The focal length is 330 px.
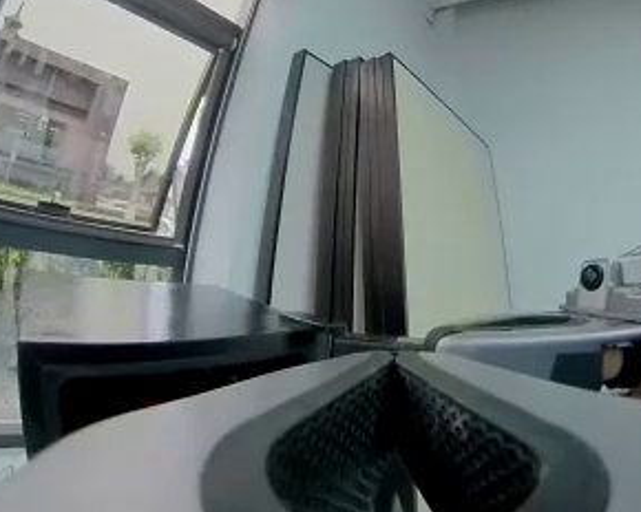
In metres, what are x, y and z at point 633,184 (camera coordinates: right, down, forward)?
(1.361, -0.268, 1.034)

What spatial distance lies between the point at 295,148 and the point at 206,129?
1.333 ft

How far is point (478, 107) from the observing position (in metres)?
1.552

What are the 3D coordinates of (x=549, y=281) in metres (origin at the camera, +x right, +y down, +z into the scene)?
(1.030, 0.153, 1.303)

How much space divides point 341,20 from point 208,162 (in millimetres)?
802

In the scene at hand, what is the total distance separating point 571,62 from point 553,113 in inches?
12.29

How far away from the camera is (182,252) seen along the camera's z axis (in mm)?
1218

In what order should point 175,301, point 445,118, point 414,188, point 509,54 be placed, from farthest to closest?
point 509,54, point 445,118, point 414,188, point 175,301

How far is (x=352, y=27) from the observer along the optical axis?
122.9 cm

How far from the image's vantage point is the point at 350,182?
0.973 meters

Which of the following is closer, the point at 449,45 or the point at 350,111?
the point at 350,111

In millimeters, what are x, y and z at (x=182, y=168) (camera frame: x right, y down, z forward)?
(-549, -324, 1261)

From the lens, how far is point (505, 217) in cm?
145.5

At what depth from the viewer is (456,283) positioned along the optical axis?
40.49 inches

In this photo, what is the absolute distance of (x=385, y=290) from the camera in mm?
845

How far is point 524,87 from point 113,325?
1.892 meters

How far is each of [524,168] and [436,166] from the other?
28.90 inches

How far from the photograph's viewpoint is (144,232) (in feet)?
3.817

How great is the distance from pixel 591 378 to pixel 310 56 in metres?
1.200

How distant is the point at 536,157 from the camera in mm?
1344

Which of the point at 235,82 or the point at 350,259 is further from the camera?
the point at 235,82

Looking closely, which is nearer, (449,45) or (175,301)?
(175,301)

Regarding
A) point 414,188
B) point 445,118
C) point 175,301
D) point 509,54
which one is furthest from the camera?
point 509,54
